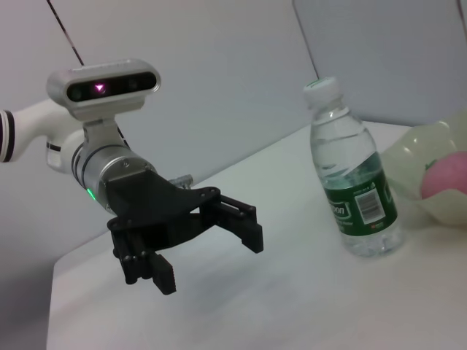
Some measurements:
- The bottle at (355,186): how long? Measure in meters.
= 0.179
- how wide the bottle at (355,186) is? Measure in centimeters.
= 5.7
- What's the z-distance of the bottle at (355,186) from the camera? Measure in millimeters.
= 397
